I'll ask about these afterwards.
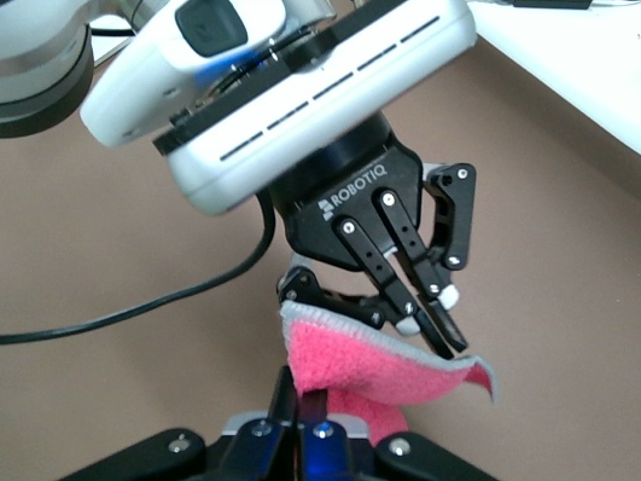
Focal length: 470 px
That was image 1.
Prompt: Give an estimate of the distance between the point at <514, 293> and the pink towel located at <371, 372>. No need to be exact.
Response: About 42 cm.

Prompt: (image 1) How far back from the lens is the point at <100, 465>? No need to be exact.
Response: About 11 cm.

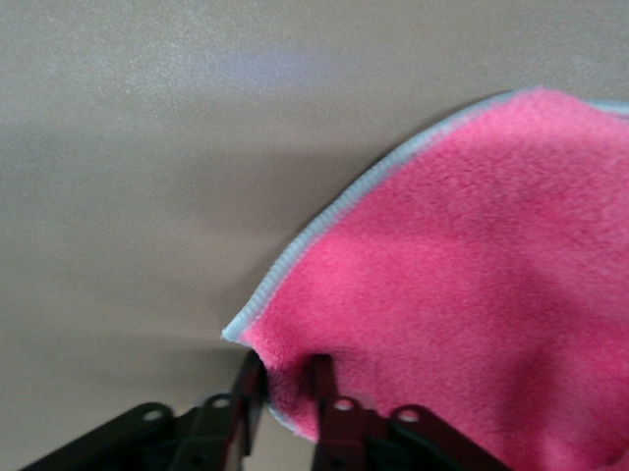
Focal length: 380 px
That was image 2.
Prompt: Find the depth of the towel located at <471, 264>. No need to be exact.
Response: About 13 cm.

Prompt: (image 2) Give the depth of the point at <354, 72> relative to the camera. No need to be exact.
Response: About 12 cm.

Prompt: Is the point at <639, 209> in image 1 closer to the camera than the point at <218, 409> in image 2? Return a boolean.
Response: False

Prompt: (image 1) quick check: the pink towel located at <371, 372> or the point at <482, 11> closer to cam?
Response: The pink towel located at <371, 372>.

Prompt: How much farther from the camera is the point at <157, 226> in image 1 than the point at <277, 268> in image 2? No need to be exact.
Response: 50 cm.

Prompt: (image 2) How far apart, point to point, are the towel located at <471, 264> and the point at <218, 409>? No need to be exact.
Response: About 9 cm.

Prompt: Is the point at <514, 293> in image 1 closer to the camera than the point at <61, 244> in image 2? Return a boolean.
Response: False

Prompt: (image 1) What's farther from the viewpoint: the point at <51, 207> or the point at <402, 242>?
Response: The point at <51, 207>.

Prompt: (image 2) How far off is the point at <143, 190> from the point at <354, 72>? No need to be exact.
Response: About 8 cm.

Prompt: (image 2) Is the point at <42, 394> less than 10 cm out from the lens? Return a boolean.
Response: False

